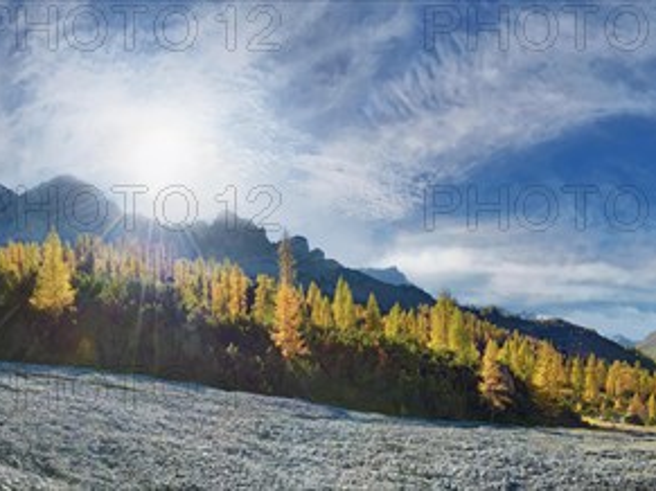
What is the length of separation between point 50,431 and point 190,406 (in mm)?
18520

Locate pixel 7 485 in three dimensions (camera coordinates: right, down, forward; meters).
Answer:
(-10.02, 7.58, 23.35)

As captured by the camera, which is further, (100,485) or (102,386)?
(102,386)

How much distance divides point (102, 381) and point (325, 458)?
27978mm

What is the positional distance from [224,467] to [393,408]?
148ft

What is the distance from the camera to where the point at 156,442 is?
34.4m

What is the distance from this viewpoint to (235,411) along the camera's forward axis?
170ft

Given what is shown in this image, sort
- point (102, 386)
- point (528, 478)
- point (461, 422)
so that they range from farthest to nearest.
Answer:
1. point (461, 422)
2. point (102, 386)
3. point (528, 478)

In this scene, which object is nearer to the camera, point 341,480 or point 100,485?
point 100,485

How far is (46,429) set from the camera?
3273cm

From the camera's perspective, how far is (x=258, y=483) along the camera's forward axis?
98.1ft

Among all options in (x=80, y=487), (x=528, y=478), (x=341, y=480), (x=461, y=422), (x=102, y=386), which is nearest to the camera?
(x=80, y=487)

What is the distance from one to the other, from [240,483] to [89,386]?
28.2 metres

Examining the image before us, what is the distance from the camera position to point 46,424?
1326 inches

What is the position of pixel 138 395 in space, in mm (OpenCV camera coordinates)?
(-13029, 10377, 52703)

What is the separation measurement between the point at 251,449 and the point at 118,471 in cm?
932

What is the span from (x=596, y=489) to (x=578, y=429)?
42.0 m

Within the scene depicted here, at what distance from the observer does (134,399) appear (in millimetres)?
49430

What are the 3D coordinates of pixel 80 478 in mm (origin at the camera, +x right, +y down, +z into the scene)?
(-8675, 8228, 26500)

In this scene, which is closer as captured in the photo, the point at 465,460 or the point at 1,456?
the point at 1,456

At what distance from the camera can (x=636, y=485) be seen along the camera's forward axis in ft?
131

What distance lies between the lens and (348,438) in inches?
1783

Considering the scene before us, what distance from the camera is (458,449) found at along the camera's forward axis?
4596cm
